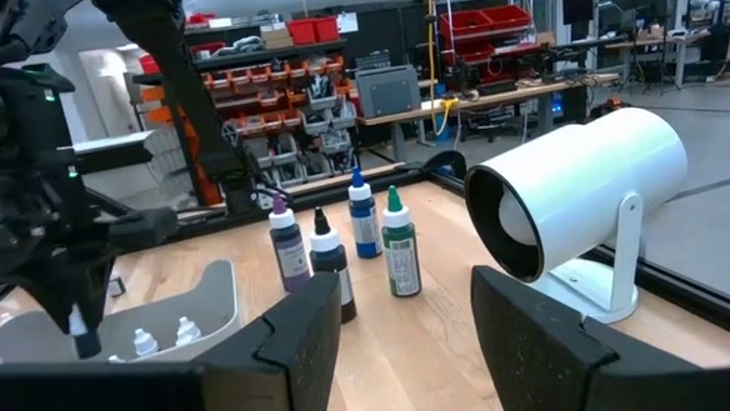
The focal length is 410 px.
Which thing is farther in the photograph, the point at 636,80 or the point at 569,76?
the point at 636,80

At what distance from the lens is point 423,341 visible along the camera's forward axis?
1.187 feet

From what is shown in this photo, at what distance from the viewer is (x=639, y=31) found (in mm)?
4049

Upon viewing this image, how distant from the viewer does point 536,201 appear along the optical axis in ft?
0.952

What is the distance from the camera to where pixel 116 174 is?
290.5cm

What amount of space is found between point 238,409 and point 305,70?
2.345m

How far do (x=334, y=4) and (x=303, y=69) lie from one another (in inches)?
70.47

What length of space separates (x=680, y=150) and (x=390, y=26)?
3.618 m

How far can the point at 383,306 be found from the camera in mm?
423

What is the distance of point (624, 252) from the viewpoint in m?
0.316

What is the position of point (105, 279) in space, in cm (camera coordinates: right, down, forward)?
(-22.1, 6.3, 34.3)

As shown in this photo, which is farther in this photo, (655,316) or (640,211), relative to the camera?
(655,316)

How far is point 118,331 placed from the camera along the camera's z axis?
0.362m

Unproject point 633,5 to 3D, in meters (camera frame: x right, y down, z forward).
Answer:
(2.655, -1.979, 3.970)

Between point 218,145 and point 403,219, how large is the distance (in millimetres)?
392

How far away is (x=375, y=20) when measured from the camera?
3.556 m

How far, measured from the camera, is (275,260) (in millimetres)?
574

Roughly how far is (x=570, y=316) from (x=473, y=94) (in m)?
2.933

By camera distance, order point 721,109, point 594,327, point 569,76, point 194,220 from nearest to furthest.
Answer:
point 594,327 → point 194,220 → point 569,76 → point 721,109

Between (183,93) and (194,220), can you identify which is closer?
(183,93)

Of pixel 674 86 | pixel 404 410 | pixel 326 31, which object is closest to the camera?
pixel 404 410

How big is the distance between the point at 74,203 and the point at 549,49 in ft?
12.135

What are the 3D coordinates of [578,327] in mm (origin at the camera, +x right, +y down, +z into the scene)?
(37, 21, 68)
